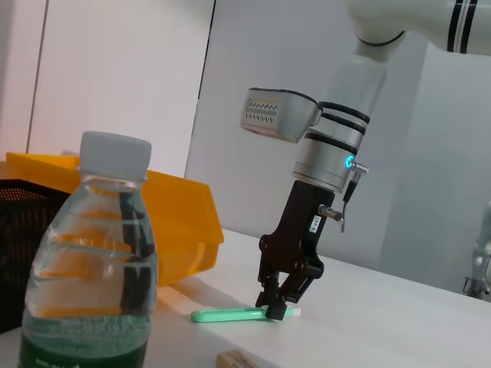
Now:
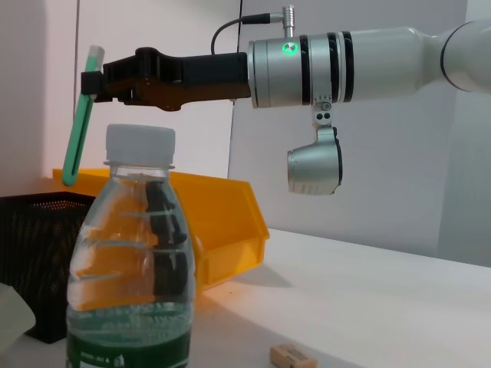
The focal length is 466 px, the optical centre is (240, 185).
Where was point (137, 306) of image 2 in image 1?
[98, 315]
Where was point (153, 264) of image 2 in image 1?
[117, 274]
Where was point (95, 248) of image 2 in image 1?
[61, 251]
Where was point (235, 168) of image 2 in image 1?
[193, 166]
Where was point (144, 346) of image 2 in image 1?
[101, 355]
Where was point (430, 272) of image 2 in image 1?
[370, 285]
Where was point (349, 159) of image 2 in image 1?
hidden
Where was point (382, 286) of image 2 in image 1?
[326, 296]
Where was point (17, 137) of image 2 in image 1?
out of view
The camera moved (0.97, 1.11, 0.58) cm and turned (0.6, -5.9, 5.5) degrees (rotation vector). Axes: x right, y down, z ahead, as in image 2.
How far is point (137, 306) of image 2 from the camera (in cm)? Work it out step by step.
In image 1: (98, 315)
Lens distortion: small
With the camera's turn undone = (98, 315) rotated by (-0.6, 5.9, -5.5) degrees = (162, 328)
Disparity in x = 162 - 137 = 25 px
Pixels from centre = 162 - 240 = -78 px
Depth = (focal length * move right - pixels from centre * move ahead) / disparity = (466 * 0.97 - (-78) * 0.58) / 25 = (452.02 - (-45.24)) / 25 = 497.26 / 25 = 19.9 cm
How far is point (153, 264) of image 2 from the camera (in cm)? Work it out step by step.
In image 1: (117, 274)
Lens distortion: small
With the camera's turn undone = (117, 274) rotated by (-0.6, 5.9, -5.5) degrees = (176, 286)
Disparity in x = 176 - 153 = 23 px
Pixels from centre = 176 - 240 = -64 px
Depth = (focal length * move right - pixels from centre * move ahead) / disparity = (466 * 0.97 - (-64) * 0.58) / 23 = (452.02 - (-37.12)) / 23 = 489.14 / 23 = 21.3 cm
